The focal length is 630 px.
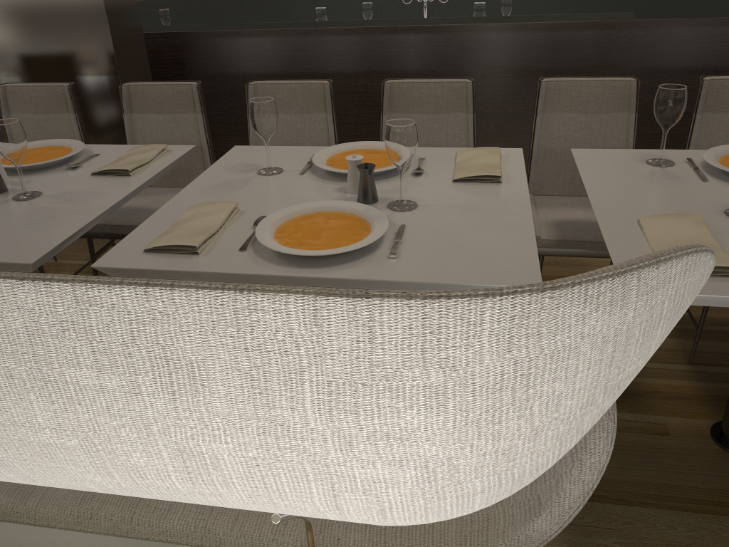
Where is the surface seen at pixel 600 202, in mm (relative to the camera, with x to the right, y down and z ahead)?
(619, -116, 1653)

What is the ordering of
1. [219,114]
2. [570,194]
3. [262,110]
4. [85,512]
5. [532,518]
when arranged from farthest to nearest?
1. [219,114]
2. [570,194]
3. [262,110]
4. [85,512]
5. [532,518]

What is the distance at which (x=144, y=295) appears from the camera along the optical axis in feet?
2.17

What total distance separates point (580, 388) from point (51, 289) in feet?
1.92

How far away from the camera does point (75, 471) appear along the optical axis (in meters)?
0.82

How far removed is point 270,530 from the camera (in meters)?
1.17

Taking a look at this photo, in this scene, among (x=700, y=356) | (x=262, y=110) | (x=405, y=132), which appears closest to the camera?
(x=405, y=132)

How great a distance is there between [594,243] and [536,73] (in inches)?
61.7

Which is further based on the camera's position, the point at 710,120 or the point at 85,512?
the point at 710,120

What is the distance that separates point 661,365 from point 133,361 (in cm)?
205

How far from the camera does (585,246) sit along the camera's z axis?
2.10 meters

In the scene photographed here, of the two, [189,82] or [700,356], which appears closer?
[700,356]

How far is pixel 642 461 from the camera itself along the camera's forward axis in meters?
1.84

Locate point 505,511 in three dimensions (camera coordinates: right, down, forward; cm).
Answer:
(25, 47, 113)

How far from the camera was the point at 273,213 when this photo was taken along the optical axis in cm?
160

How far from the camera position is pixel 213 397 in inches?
27.4

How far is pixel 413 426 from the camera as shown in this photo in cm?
67

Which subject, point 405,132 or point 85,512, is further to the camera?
point 405,132

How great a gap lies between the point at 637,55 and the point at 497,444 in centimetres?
307

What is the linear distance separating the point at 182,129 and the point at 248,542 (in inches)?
76.2

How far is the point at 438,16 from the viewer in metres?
5.37

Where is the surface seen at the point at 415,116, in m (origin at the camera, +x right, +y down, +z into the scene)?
(0.20, -0.52, 2.49)

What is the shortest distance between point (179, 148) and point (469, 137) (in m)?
1.10
